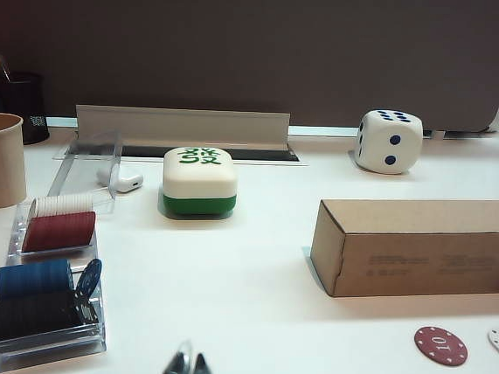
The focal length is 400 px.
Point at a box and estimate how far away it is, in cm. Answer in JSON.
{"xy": [375, 248], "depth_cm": 33.6}
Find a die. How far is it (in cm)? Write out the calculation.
Pixel: (389, 141)
Opposite edges: (383, 173), (395, 111)
Apparent size = √((395 − 383)² + (173 − 111)²) = 63 px
Physical size ≈ 9.9 cm
Depth = focal length × physical size ÷ apparent size = 400 × 9.9 ÷ 63 = 62.9 cm
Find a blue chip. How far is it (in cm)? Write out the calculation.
Pixel: (88, 281)
Opposite edges: (81, 295), (99, 259)
Apparent size = √((99 − 81)² + (295 − 259)²) = 40 px
Physical size ≈ 3.3 cm
Depth = focal length × physical size ÷ apparent size = 400 × 3.3 ÷ 40 = 33.0 cm
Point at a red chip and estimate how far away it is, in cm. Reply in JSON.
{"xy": [441, 345], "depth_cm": 31.1}
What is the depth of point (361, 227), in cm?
33.5
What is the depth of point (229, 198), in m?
0.451
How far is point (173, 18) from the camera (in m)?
0.625
